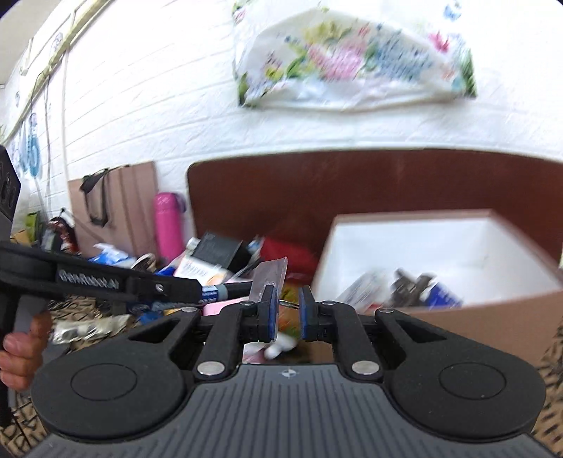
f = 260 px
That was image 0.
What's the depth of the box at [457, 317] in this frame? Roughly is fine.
0.19 m
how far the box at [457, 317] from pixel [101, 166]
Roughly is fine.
0.94 m
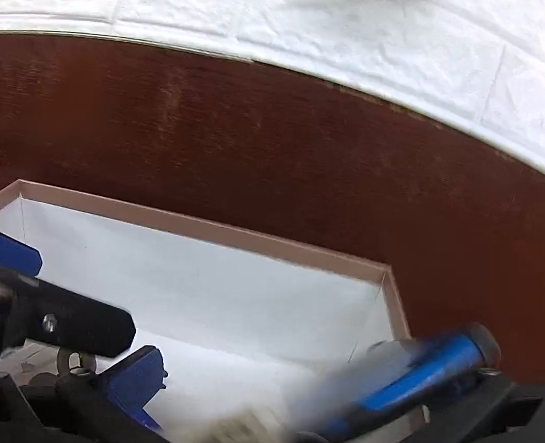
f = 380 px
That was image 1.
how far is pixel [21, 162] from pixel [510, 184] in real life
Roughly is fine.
0.40 m
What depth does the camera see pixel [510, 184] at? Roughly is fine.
0.24 m
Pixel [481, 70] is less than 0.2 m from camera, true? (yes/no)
No
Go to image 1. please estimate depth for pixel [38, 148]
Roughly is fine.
0.28 m
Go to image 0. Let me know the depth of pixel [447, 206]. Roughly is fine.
0.42 m
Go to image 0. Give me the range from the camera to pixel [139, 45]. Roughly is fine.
0.52 m
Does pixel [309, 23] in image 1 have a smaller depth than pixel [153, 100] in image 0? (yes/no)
Yes
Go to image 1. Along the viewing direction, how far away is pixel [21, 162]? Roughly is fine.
0.29 m
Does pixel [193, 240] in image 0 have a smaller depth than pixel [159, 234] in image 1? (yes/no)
No
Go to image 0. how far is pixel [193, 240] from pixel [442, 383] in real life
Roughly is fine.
0.57 m
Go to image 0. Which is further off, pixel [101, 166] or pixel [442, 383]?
Pixel [101, 166]
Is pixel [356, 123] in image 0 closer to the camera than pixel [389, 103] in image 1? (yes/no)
No
